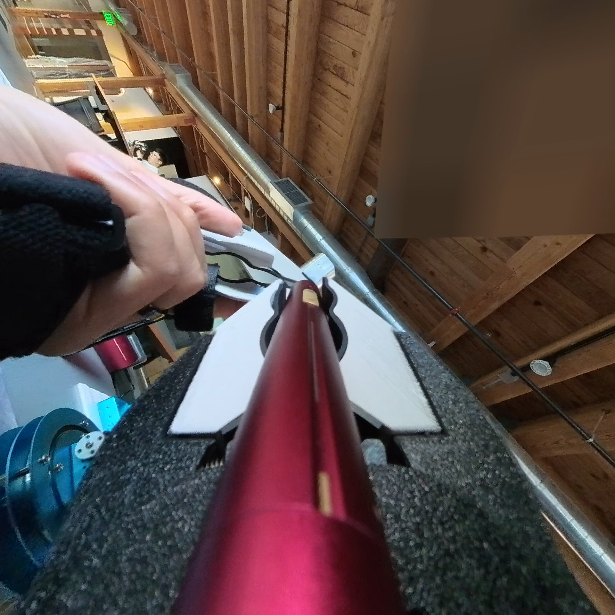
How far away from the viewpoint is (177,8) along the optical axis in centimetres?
467.5

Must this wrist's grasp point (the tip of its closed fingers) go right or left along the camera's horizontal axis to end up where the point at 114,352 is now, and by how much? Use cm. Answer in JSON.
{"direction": "left", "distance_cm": 41.3}

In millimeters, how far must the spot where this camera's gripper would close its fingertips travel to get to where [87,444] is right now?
214

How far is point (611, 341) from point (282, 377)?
2.536 meters

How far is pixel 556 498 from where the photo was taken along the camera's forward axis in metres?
2.090

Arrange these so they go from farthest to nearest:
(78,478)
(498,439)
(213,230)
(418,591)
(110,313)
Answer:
(78,478), (213,230), (110,313), (498,439), (418,591)

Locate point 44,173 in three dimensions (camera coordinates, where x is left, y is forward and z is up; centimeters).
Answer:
(6.7, 6.6, 3.4)

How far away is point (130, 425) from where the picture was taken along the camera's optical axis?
0.210 ft

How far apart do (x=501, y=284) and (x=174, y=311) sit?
8.338 ft

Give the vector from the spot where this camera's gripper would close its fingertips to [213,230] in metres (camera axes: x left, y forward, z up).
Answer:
(0.057, 0.006, 0.032)

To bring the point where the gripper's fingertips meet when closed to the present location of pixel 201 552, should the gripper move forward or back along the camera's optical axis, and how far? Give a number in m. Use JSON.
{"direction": "back", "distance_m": 0.111}

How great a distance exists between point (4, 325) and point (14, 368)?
36.3cm

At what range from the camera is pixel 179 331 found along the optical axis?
2595 mm

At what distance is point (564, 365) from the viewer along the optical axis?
6.308ft

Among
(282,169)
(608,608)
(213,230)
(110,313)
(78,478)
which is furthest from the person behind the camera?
(282,169)

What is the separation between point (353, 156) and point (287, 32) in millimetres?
1979

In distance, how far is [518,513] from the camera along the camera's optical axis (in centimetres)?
4.9

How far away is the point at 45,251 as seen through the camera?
6.4 centimetres

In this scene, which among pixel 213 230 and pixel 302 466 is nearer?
pixel 302 466

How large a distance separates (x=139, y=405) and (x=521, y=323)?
304.5 centimetres

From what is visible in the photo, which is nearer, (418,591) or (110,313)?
(418,591)

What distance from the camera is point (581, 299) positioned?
6.389 feet

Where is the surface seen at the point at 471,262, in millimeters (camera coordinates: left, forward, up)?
(-1599, 2513, 438)

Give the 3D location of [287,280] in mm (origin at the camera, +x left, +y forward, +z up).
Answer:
(16, 198, 21)

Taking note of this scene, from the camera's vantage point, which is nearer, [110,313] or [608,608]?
[110,313]

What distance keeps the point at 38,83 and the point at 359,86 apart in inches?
214.25

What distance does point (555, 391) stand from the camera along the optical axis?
7.632ft
